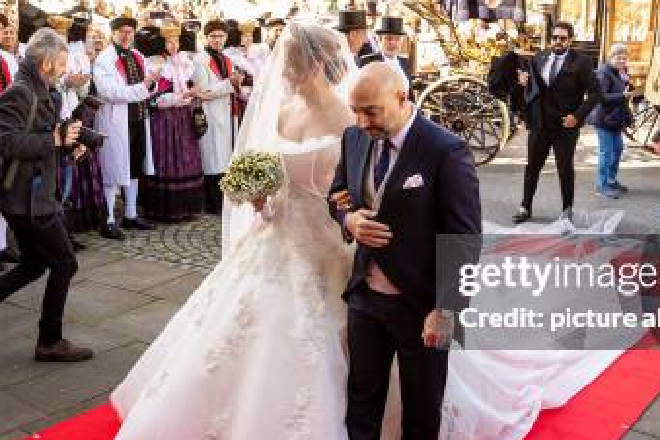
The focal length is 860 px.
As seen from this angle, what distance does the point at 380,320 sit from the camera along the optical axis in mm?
3388

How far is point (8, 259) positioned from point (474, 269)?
200 inches

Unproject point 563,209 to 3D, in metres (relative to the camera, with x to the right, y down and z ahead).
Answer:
(2.26, -0.11, 8.31)

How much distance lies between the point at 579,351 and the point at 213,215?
4.65 meters

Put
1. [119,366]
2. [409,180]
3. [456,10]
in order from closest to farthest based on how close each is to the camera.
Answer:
[409,180], [119,366], [456,10]

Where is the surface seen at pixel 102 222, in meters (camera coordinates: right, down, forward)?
(-2.17, 0.02, 8.18)

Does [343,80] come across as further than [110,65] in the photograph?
No

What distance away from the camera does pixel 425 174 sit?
322 cm

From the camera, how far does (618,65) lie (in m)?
9.97

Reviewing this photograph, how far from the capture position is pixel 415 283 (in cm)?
330

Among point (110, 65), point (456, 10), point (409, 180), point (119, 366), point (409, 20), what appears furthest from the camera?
point (409, 20)

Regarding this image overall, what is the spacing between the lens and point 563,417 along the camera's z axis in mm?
4598

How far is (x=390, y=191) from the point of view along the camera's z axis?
3.26 metres

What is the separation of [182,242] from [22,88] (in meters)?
3.26

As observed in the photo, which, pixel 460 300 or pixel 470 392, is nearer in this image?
pixel 460 300

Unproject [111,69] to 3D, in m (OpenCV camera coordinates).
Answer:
(-2.03, -1.40, 7.88)

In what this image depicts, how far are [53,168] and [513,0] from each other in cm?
761

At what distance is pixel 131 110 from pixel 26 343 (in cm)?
337

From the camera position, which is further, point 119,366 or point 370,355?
point 119,366

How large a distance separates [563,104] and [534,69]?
443mm

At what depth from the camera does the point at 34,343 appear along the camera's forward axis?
18.0 feet

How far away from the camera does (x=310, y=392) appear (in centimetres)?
345

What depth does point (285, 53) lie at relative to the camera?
147 inches
